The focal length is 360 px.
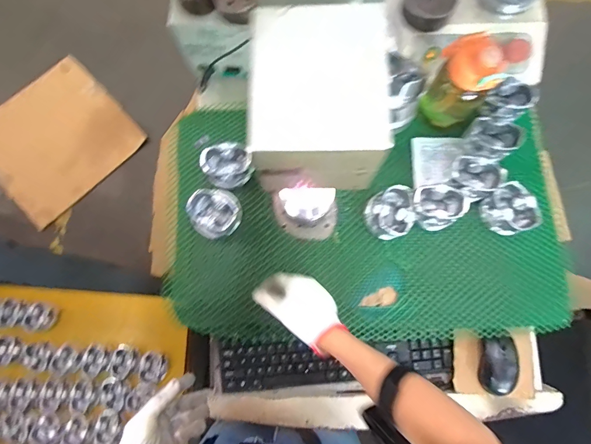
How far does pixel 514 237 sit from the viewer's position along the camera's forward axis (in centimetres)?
62.6

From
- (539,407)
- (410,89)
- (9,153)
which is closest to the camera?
(410,89)

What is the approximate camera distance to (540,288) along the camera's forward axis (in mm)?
612

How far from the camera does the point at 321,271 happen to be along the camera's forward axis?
0.611 meters

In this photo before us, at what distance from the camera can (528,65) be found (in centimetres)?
66.4

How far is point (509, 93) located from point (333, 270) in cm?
44.3

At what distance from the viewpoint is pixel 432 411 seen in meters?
0.366

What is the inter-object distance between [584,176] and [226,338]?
1.819 metres

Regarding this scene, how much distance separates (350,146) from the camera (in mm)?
247

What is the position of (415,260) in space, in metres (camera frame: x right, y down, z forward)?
(0.203, 0.066, 0.615)

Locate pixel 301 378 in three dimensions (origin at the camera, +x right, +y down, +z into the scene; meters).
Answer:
(0.010, 0.286, 0.660)

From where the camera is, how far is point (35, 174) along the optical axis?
140.6 centimetres

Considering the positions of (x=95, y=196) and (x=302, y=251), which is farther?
(x=95, y=196)

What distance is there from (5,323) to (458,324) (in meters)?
1.141

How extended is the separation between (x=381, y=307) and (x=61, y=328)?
91.7 centimetres

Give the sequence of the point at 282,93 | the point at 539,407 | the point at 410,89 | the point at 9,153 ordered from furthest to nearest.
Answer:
the point at 9,153
the point at 539,407
the point at 410,89
the point at 282,93

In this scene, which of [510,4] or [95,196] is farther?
[95,196]

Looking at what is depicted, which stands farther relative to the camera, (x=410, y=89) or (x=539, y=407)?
(x=539, y=407)

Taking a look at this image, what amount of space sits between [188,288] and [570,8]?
6.102 feet

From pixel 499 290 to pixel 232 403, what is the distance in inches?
19.70

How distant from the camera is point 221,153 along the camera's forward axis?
0.623m

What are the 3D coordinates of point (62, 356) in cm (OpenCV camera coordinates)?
(-63.5, 36.4, 96.2)

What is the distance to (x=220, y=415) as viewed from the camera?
0.635m
